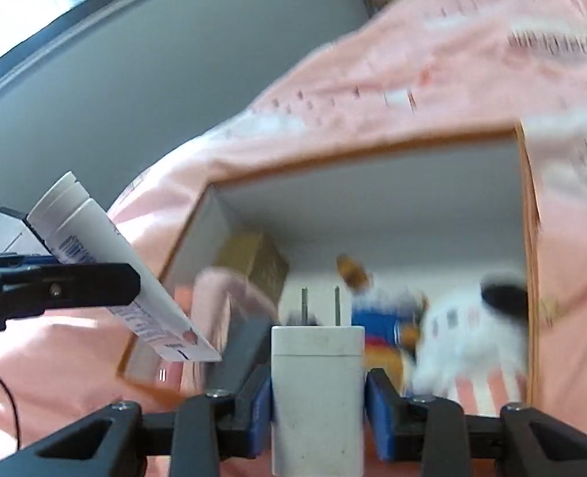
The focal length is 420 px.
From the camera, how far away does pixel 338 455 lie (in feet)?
0.392

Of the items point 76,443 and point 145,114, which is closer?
point 76,443

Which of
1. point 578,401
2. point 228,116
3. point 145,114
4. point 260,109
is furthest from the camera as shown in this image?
point 228,116

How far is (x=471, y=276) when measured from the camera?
34.5cm

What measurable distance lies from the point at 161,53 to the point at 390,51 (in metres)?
1.038

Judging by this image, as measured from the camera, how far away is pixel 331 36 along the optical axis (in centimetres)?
201.2

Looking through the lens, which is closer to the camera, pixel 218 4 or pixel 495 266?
pixel 495 266

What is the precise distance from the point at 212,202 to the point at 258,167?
66mm

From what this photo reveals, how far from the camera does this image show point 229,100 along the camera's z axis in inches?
67.56

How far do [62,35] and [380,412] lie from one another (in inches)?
63.01

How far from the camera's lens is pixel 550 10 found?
0.585 m

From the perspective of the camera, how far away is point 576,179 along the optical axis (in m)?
0.358

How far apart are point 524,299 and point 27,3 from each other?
2.223 metres

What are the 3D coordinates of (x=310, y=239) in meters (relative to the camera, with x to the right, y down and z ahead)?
(0.018, 0.001, 0.461)

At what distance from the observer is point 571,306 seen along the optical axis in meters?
0.286

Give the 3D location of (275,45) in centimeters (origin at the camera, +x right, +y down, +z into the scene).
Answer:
(-9.1, -86.8, 181.2)

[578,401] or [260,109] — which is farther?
[260,109]

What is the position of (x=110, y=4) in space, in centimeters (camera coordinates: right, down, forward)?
(-68.2, -87.6, 133.2)

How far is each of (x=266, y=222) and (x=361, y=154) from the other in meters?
0.149

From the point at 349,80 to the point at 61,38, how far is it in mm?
1113

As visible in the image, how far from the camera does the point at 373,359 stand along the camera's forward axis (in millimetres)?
283

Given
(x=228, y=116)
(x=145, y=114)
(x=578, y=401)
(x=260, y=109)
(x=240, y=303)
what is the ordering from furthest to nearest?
(x=228, y=116) → (x=145, y=114) → (x=260, y=109) → (x=240, y=303) → (x=578, y=401)

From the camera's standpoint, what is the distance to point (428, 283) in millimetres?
363
